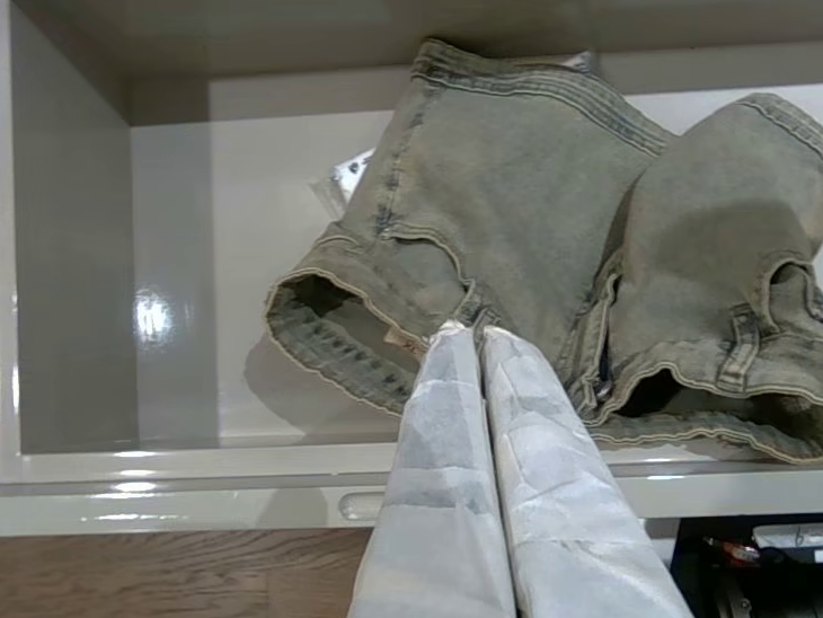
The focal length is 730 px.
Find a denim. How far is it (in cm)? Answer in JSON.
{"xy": [546, 236], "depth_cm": 45.4}
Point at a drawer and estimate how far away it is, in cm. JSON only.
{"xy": [61, 256], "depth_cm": 41.1}
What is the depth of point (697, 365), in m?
0.34
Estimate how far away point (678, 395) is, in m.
0.37
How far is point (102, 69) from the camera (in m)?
0.47
